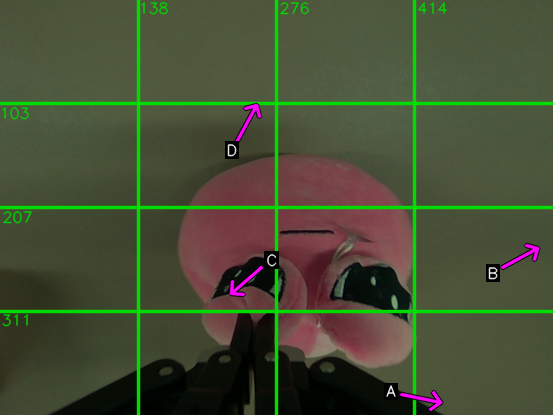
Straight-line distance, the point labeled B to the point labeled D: 32.2 centimetres.
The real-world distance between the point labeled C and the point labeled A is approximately 37.1 centimetres.
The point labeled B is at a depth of 34.3 centimetres.
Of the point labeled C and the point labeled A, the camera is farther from the point labeled A.
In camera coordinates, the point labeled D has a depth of 31.9 centimetres.
